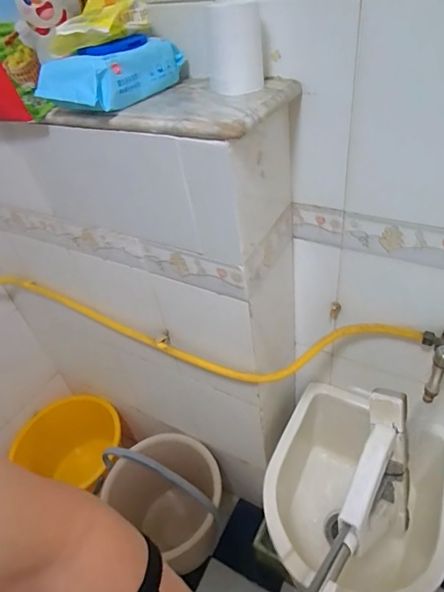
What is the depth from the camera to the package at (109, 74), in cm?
53.8
